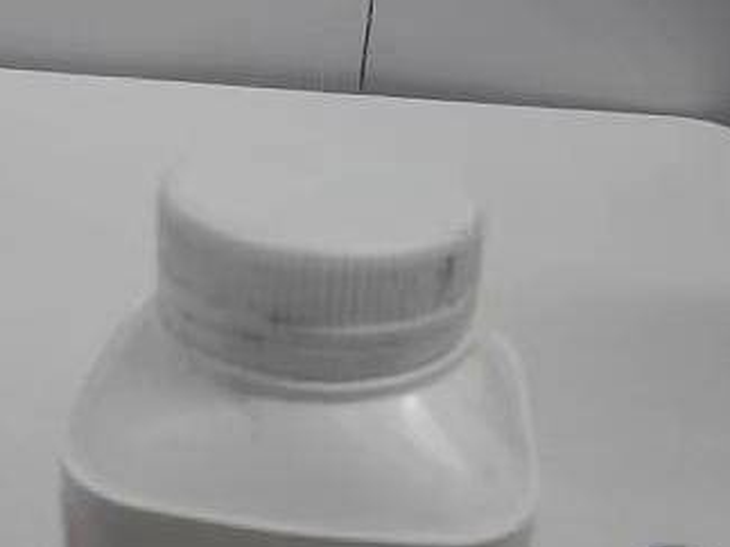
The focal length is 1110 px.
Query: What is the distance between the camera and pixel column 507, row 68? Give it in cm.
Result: 64
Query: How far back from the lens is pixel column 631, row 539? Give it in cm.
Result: 30
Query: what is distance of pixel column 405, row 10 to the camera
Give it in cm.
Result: 63
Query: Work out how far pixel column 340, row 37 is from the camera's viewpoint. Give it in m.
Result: 0.63
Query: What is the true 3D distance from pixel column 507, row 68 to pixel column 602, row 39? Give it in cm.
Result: 5
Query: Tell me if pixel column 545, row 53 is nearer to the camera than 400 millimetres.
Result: no
